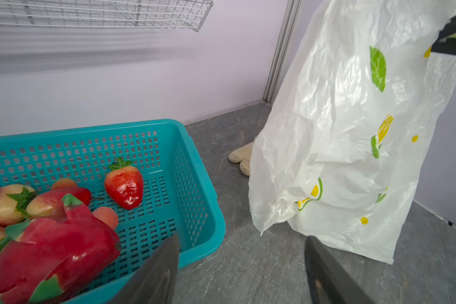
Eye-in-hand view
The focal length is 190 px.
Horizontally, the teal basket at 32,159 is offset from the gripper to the left.
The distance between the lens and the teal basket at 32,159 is 12 in.
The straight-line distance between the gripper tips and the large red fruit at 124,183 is 12 in.
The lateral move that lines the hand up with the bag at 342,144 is 5 in to the right.
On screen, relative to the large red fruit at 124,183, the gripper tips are lower.
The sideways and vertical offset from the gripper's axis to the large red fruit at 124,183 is 8 in to the left and 5 in down.
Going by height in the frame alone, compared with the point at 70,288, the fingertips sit higher.
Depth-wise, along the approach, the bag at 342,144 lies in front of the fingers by 5 in.
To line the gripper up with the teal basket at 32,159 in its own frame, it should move 13 in to the left and 3 in down.
